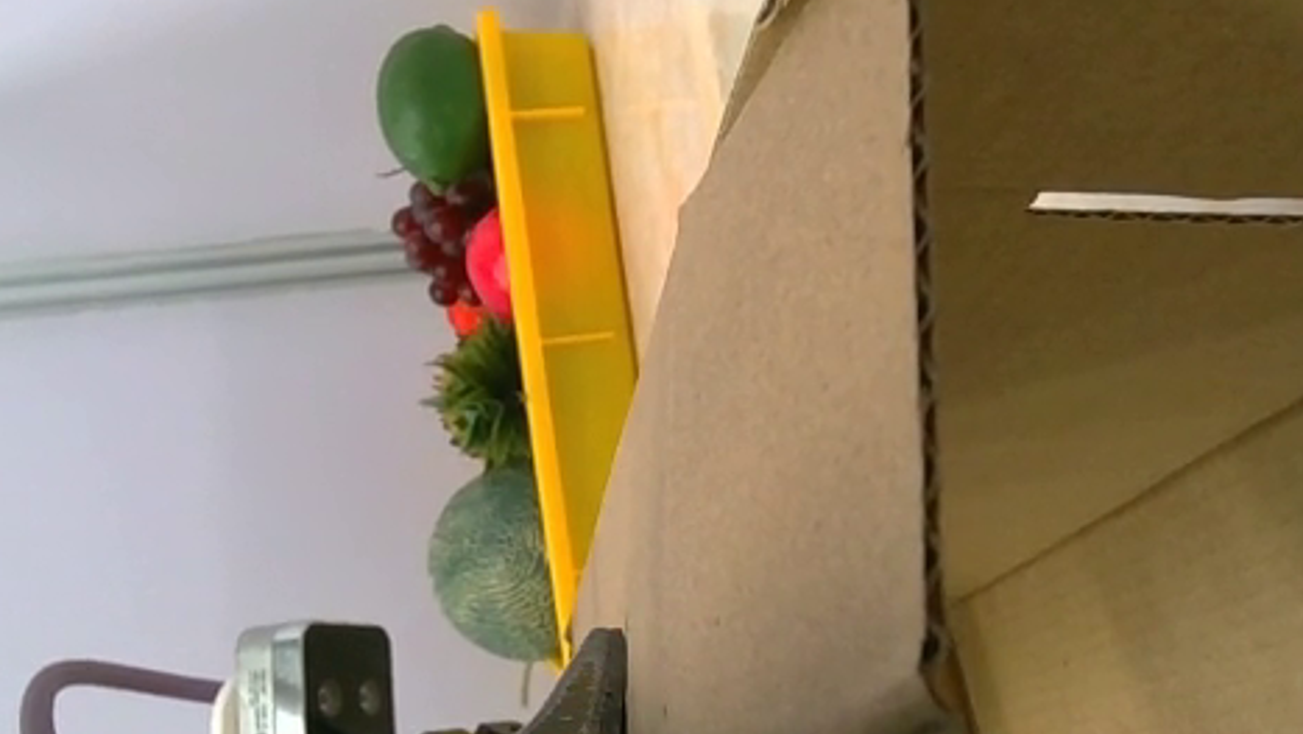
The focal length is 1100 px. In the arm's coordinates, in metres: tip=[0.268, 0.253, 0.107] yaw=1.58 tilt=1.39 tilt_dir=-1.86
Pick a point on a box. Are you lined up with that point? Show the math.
Box: pixel (1134, 520)
Spot straight below the gripper: (1249, 574)
Offset right in the image ~ -0.027 m
Offset up in the image ~ -0.008 m (measured in the arm's xy plane; from this camera angle, the point appears above the landing spot)
Image right, in the arm's axes = (cos(yaw), sin(yaw)) = (cos(1.58), sin(1.58)) = (-0.009, 1.000)
Image up, in the arm's axes = (-sin(yaw), cos(yaw)) = (-1.000, -0.009)
Move = offset right * image right + offset up * image up = -0.027 * (-0.009, 1.000) + (-0.008) * (-1.000, -0.009) = (0.008, -0.027) m
New position = tip + move = (0.268, 0.253) + (0.008, -0.027) = (0.276, 0.226) m
Distance to move = sqrt(0.008**2 + (-0.027)**2) = 0.028 m
Lined up (within 0.02 m)? 0.028 >= 0.02, so no
